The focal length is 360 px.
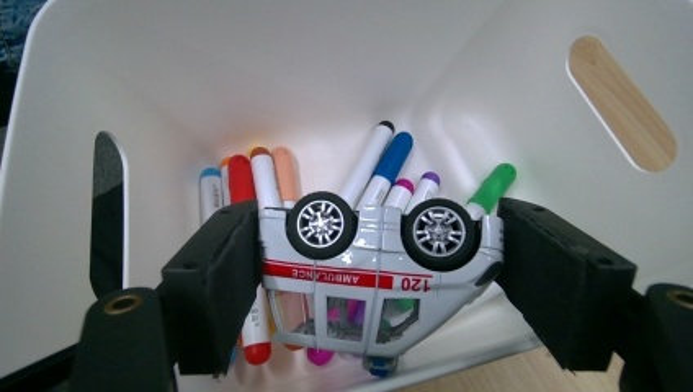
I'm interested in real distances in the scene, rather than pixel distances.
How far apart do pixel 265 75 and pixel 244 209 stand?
14.1 cm

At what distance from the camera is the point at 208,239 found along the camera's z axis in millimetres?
78

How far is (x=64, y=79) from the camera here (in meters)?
0.140

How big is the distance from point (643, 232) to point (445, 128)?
139 mm

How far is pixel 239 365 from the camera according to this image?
211mm

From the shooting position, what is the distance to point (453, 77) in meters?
0.233

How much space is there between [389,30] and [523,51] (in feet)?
0.275

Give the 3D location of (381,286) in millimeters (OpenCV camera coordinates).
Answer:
(9, 23, 90)

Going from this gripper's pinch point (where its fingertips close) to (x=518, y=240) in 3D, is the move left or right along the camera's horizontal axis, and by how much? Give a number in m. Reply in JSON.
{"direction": "right", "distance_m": 0.034}

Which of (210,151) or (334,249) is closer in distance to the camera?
(334,249)

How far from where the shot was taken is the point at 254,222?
92mm

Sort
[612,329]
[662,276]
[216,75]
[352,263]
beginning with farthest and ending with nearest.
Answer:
[216,75] > [662,276] > [352,263] > [612,329]

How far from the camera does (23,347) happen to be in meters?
0.105

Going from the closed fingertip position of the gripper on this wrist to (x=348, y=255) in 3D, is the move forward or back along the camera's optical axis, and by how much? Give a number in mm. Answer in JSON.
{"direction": "back", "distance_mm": 22}

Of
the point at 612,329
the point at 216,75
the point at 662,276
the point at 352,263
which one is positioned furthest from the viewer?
the point at 216,75

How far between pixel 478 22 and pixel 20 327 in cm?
24.2

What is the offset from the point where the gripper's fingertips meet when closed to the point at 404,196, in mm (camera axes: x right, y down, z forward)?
(34, -9, 143)

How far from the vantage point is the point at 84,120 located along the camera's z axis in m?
0.149

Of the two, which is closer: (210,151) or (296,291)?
(296,291)

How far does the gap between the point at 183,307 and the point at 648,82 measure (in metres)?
0.209

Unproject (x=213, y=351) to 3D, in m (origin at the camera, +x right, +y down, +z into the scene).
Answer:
(-0.026, 0.030, 0.069)

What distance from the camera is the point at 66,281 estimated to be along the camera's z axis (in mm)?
126

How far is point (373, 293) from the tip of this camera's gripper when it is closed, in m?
0.027

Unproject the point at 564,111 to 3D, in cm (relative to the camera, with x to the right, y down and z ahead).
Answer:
(13.0, -5.0, 20.8)

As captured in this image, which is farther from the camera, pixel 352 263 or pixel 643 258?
pixel 643 258

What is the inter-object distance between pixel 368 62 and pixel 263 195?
10.9cm

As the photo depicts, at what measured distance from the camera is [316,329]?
0.094 meters
